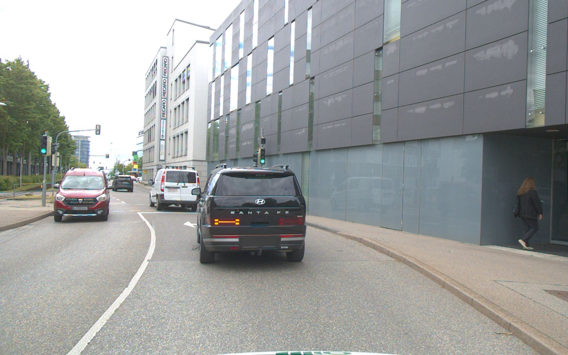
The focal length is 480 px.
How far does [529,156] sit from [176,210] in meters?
15.6

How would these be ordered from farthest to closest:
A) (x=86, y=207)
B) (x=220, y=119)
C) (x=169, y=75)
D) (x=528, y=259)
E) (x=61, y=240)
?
(x=169, y=75) > (x=220, y=119) > (x=86, y=207) > (x=61, y=240) > (x=528, y=259)

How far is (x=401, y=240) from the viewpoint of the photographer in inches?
456

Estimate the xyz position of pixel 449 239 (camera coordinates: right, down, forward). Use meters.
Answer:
(4.41, 1.69, 13.09)

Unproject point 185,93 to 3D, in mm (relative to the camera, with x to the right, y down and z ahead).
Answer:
(-11401, -8549, 52634)

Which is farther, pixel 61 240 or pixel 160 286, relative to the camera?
pixel 61 240

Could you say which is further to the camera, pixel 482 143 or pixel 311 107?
pixel 311 107

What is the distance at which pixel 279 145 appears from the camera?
2573 cm

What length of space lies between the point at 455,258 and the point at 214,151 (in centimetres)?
3211

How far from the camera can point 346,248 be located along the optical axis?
10.7 meters

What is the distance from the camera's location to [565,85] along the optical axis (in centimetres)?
1008

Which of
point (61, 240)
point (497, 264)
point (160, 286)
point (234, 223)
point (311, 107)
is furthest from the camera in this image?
point (311, 107)

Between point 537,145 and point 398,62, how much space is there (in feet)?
16.3

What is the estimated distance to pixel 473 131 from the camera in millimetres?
12484

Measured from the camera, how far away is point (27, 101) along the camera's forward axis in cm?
4825

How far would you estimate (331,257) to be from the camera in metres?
9.35

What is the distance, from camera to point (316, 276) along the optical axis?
24.9 feet

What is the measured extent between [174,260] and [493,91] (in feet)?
28.0

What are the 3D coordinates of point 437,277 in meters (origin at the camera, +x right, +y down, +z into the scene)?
(2.29, 1.51, 7.34)

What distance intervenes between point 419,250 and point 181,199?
45.2 ft

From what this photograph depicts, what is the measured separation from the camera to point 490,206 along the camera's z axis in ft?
40.7

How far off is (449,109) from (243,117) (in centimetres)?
1998
